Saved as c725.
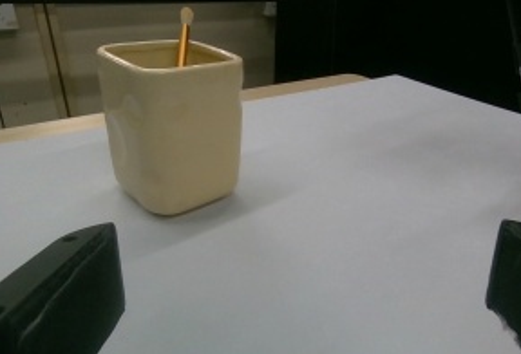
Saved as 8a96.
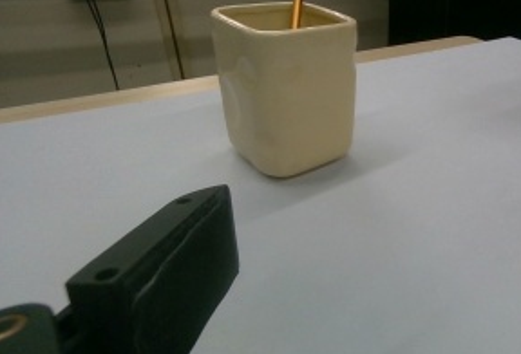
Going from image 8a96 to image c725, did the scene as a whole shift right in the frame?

no

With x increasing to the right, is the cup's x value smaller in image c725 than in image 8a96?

yes

